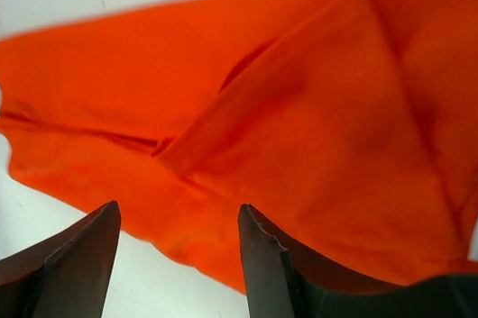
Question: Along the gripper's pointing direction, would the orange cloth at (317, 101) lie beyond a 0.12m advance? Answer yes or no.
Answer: no

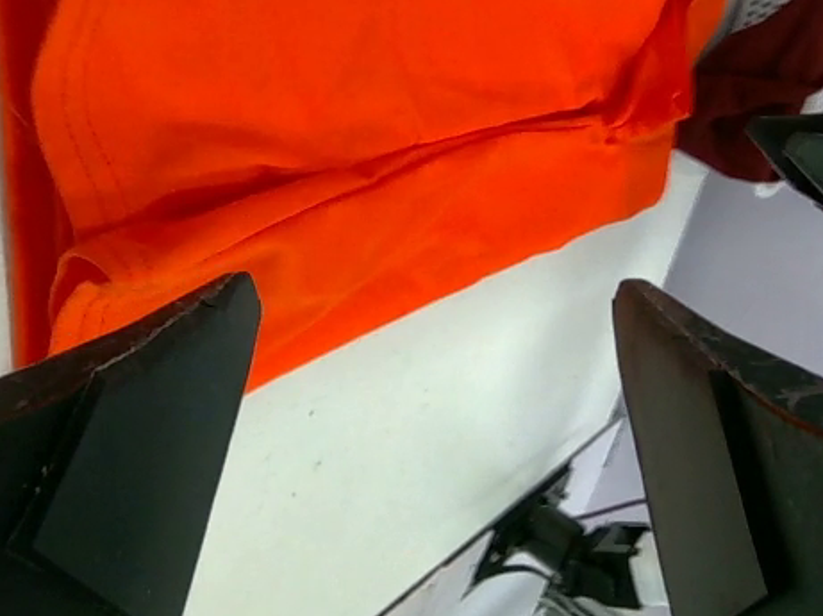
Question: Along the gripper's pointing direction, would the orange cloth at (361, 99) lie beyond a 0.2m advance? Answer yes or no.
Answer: no

